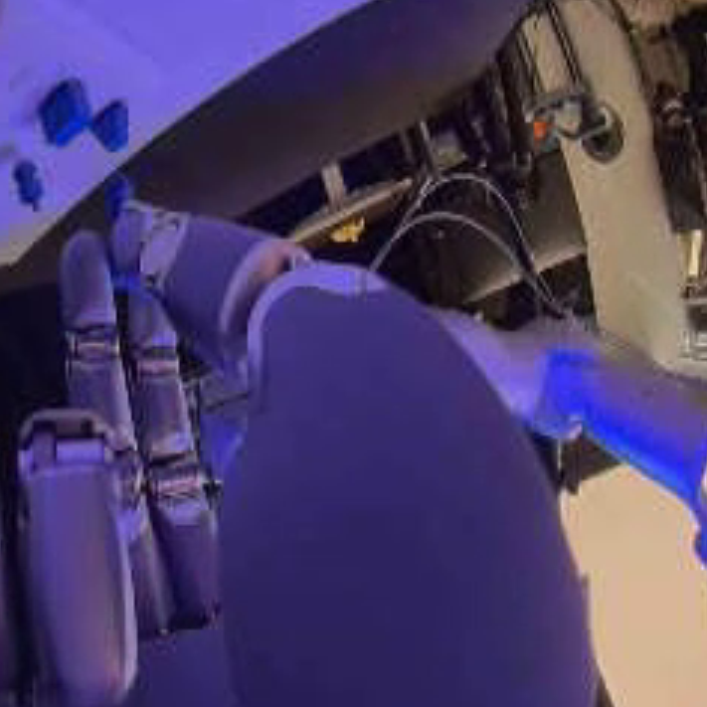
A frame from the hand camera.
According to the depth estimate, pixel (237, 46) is 203 mm from the camera.
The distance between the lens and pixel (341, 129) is 491 mm.
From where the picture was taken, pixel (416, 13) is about 278 mm away.
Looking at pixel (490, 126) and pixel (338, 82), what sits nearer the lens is pixel (338, 82).
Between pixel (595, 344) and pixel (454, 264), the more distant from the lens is pixel (454, 264).
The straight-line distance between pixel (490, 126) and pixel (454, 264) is 1058 mm.
